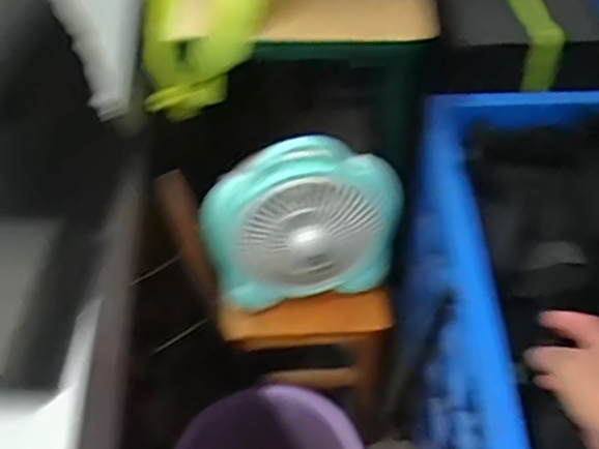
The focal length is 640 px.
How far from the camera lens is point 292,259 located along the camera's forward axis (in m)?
0.82

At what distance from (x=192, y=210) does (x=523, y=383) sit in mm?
400

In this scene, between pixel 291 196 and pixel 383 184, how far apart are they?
0.387 ft

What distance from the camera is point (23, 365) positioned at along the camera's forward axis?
494 millimetres

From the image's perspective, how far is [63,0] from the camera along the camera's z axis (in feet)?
1.96

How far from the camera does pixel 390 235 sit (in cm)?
83.8

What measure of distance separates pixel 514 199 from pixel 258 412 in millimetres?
486

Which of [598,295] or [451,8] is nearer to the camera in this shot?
[598,295]

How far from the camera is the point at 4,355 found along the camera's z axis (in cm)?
49.2

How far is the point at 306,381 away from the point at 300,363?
77 millimetres

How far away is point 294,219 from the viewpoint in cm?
79.4

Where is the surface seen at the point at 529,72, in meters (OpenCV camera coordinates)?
(0.352, -0.233, 0.977)

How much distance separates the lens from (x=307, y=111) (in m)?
1.52

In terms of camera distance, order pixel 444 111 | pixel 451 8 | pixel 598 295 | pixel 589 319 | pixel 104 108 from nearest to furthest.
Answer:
pixel 589 319, pixel 104 108, pixel 598 295, pixel 444 111, pixel 451 8

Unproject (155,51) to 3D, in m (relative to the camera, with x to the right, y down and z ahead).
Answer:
(-0.171, -0.207, 0.759)

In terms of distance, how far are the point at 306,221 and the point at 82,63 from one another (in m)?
0.32

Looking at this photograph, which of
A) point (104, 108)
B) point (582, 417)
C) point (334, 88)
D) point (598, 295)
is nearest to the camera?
point (582, 417)

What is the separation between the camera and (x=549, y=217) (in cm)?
80.7

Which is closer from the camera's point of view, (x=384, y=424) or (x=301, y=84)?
(x=384, y=424)

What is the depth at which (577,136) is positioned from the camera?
86.8 centimetres

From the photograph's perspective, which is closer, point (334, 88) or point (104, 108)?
point (104, 108)

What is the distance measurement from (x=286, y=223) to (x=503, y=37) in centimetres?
47.5

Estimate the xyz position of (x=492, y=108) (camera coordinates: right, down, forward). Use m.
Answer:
(0.267, -0.161, 0.881)
